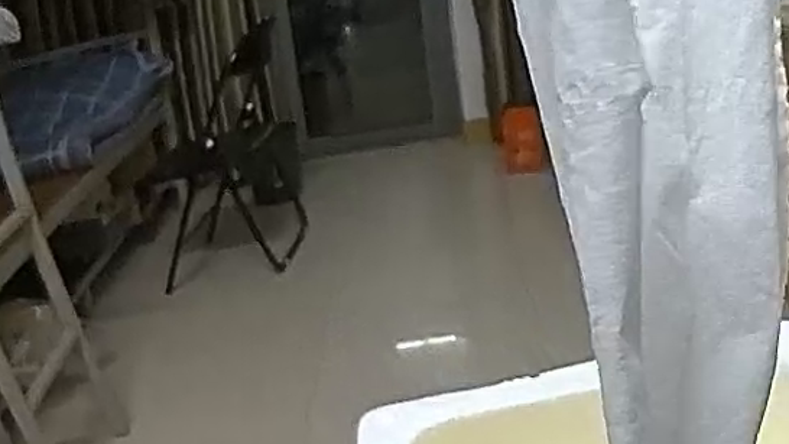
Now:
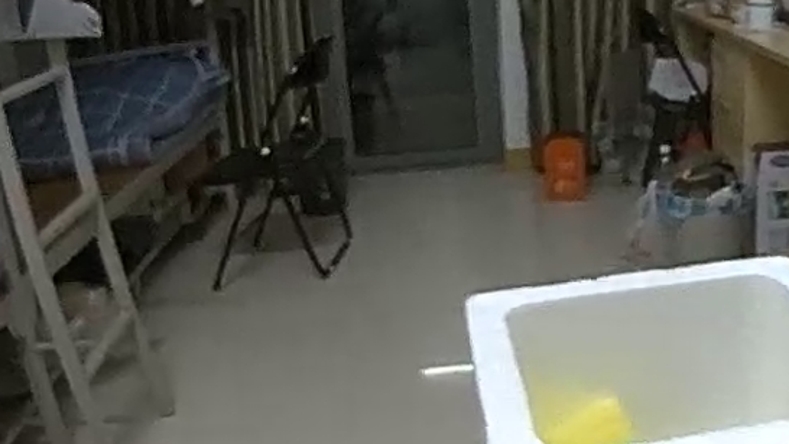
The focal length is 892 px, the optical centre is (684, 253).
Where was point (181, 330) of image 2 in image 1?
[133, 341]
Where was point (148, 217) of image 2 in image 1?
[95, 221]
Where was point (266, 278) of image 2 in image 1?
[219, 277]
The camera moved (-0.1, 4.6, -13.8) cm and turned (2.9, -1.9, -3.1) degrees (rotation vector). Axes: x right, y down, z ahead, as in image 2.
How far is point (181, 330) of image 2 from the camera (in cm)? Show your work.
In image 1: (133, 341)
Lens distortion: too large to triangulate
Depth ≈ 240.7 cm
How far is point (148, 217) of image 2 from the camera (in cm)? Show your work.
In image 1: (95, 221)
Lens distortion: too large to triangulate
Depth ≈ 275.3 cm
